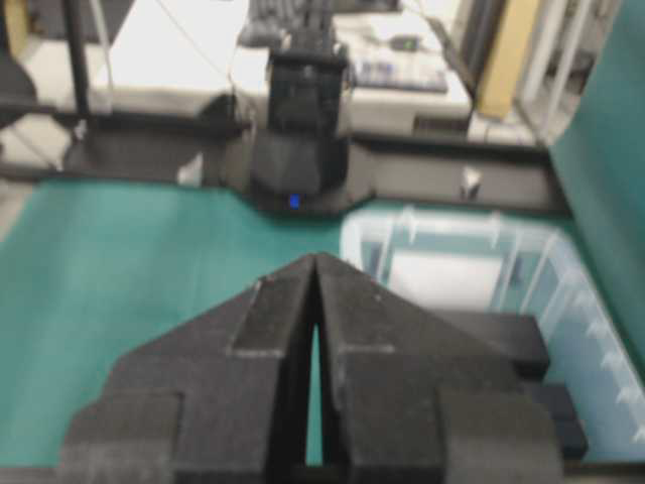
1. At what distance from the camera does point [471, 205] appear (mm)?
837
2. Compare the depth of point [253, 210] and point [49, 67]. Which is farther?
point [49, 67]
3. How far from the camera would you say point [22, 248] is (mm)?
723
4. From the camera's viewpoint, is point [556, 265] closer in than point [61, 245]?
yes
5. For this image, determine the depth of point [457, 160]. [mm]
924
